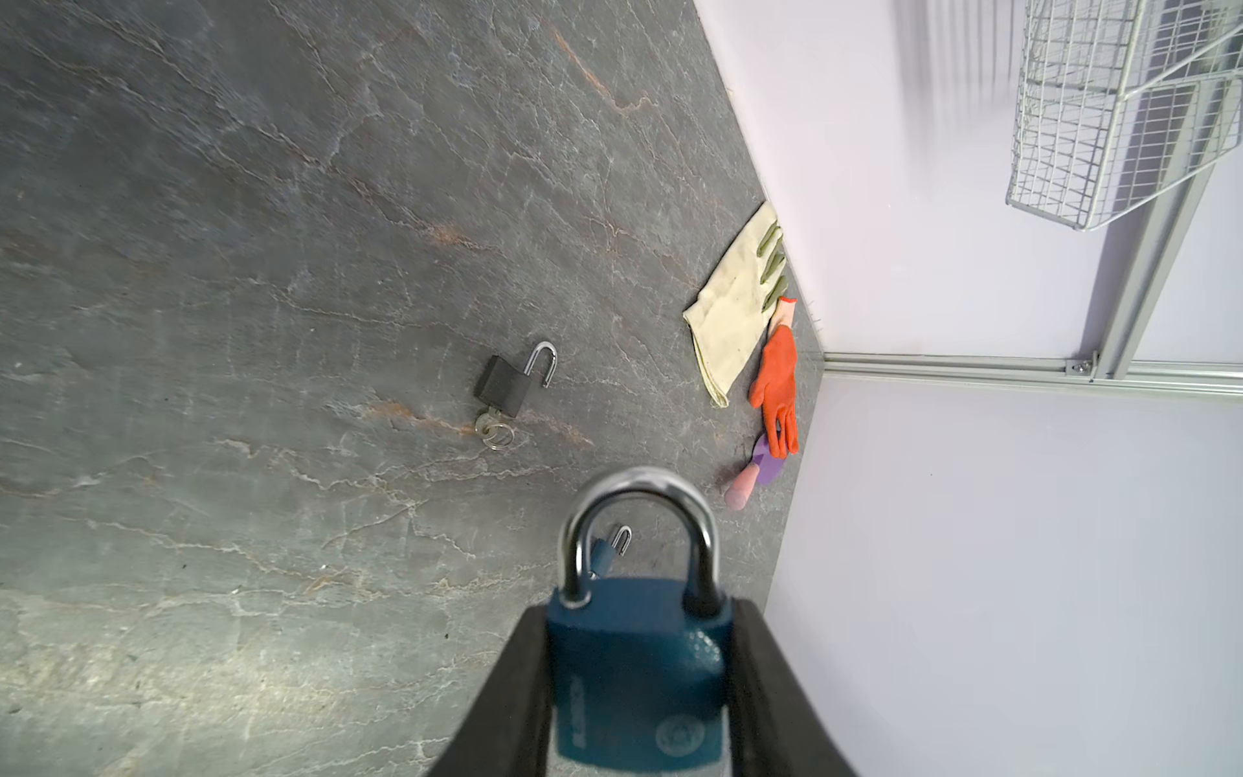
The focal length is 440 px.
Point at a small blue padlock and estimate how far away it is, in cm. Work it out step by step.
Pixel: (636, 632)
Edges: (547, 619), (731, 619)
Apparent size = 731 − 547 = 184 px
Physical size ≈ 3.5 cm
Depth = focal length × physical size ÷ apparent size = 440 × 3.5 ÷ 184 = 8.4 cm
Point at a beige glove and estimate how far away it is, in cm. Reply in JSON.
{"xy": [727, 316], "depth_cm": 51.0}
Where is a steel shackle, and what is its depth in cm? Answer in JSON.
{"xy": [653, 484], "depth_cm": 8.6}
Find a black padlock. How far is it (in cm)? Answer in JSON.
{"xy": [502, 384], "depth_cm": 28.4}
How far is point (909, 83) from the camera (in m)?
0.46
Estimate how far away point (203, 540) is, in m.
0.19
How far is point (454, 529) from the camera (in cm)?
27.7
